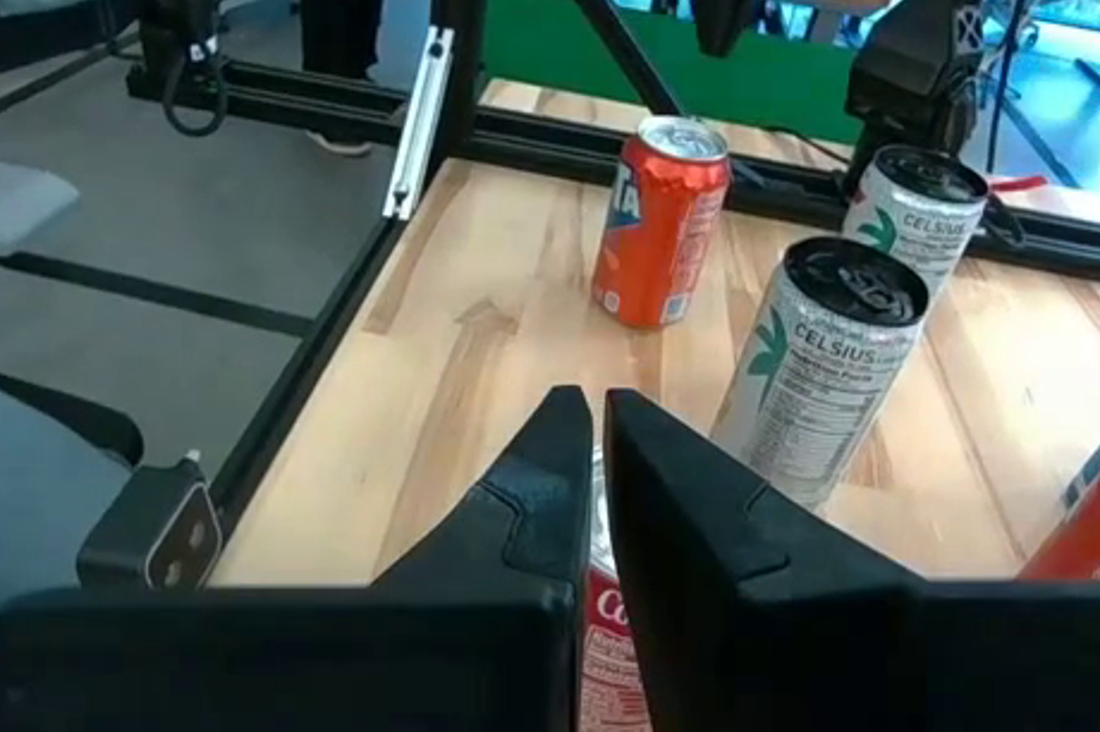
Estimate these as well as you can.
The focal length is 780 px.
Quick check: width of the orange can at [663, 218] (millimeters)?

61 millimeters

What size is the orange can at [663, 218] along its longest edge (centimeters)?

13.1 centimeters

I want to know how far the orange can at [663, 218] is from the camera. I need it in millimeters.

447 millimeters

